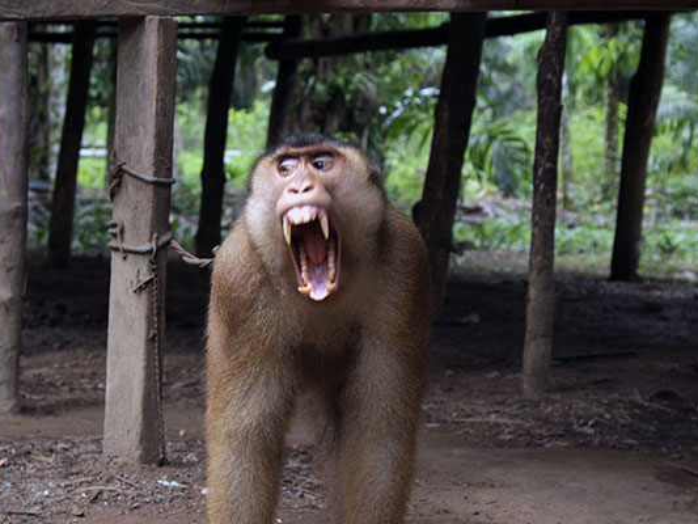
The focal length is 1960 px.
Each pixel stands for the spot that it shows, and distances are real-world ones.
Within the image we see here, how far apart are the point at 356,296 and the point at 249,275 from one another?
0.37 meters

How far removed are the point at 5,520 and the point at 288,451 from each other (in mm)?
2623

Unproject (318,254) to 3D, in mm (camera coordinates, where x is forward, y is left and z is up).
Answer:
(6238, 96, 23)

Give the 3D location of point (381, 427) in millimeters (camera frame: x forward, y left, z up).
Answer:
(6731, -113, -570)

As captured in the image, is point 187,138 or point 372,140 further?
point 187,138

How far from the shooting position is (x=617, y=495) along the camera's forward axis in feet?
30.0

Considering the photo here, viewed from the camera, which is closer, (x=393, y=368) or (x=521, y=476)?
(x=393, y=368)

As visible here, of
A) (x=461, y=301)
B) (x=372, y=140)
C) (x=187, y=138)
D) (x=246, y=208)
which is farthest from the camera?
(x=187, y=138)

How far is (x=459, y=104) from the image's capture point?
15.3 m

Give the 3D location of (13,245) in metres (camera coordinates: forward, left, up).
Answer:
(11.00, 1.89, 0.09)

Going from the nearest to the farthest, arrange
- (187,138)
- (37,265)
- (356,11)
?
(356,11), (37,265), (187,138)

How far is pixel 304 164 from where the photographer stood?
20.8 ft

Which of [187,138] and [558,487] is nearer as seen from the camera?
[558,487]

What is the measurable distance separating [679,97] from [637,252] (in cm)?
1534

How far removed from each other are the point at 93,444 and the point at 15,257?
55.7 inches

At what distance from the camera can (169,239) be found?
9.36 meters

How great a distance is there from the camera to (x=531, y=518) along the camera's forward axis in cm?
858

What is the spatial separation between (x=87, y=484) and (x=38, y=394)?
370 cm

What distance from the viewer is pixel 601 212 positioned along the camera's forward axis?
3661cm

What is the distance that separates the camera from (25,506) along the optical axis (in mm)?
8627

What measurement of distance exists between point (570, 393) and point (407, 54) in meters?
20.9

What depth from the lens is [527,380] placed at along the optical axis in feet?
40.8

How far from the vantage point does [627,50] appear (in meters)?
30.8
